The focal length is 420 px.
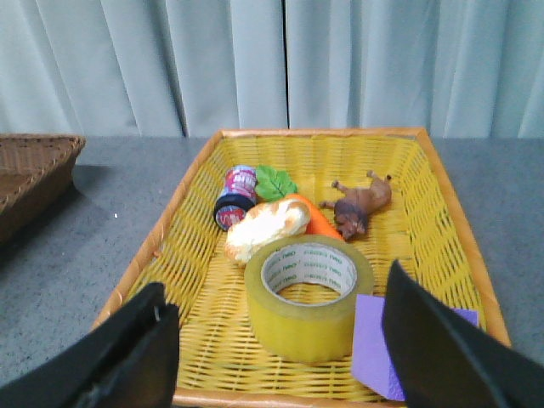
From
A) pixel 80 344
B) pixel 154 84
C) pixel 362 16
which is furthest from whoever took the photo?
pixel 154 84

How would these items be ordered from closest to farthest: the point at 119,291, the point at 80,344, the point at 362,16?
the point at 80,344 < the point at 119,291 < the point at 362,16

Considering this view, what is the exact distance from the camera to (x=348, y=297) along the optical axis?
32.7 cm

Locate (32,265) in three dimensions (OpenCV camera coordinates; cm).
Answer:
(-27.0, 8.1, 48.2)

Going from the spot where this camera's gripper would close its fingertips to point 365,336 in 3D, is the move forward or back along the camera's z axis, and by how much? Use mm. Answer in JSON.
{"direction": "forward", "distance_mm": 178}

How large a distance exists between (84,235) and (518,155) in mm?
631

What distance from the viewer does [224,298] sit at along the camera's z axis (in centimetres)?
40.4

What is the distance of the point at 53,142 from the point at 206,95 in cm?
25.5

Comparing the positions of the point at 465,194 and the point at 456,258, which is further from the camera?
the point at 465,194

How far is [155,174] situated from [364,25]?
0.391 metres

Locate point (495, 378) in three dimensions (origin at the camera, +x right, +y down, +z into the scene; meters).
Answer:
(0.036, 0.029, 0.066)

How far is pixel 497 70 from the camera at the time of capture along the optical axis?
0.642 meters

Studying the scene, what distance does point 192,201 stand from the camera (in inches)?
18.95

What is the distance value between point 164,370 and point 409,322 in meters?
0.061

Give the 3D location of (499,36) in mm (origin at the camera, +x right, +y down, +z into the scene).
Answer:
(335, -229, 614)

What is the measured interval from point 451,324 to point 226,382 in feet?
0.912

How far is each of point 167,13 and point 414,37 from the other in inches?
15.13

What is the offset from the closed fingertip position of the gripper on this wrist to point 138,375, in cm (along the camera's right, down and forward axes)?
(-3.1, 0.6, -2.7)

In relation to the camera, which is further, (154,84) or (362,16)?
(154,84)

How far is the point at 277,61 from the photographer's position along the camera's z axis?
2.206 feet

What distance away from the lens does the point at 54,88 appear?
30.22 inches

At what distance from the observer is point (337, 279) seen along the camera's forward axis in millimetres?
393

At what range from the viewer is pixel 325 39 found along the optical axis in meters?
0.656

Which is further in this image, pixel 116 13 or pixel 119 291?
pixel 116 13

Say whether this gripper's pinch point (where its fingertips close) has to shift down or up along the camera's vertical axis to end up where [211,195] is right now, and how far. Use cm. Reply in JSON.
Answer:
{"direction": "up", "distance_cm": 3.0}

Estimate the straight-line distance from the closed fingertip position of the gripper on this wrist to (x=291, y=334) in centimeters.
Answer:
21.4

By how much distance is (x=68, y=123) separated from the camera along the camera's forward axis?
2.654 ft
